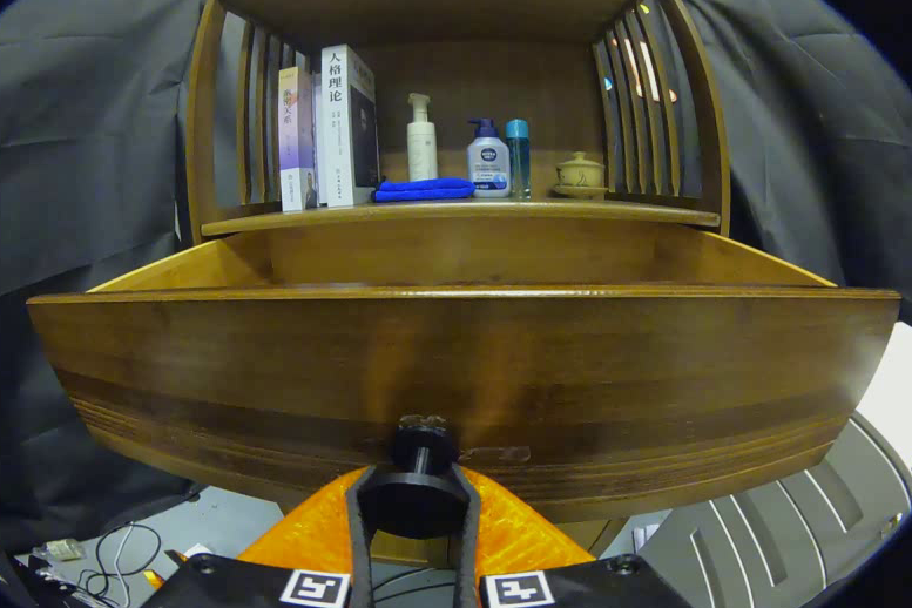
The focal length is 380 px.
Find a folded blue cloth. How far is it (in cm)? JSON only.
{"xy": [424, 190], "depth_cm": 47.0}
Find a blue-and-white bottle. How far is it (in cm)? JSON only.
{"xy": [488, 160], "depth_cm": 49.0}
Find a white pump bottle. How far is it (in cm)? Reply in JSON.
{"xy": [421, 139], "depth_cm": 49.9}
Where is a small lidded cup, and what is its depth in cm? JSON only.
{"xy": [580, 174], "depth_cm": 48.4}
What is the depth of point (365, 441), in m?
0.151
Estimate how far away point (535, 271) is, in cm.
40.9
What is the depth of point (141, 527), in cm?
69.7
